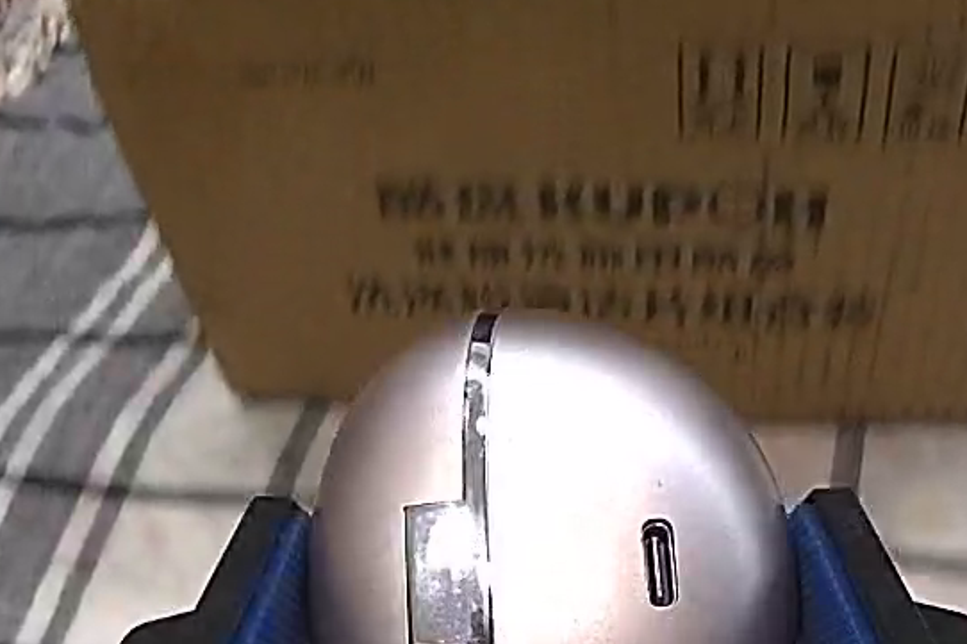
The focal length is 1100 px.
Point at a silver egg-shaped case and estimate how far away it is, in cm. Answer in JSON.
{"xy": [550, 621], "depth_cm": 10.0}
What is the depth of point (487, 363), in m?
0.116
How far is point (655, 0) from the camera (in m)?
0.206
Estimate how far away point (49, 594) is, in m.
0.281
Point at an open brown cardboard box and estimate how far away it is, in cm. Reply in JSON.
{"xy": [618, 148], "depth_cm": 23.3}
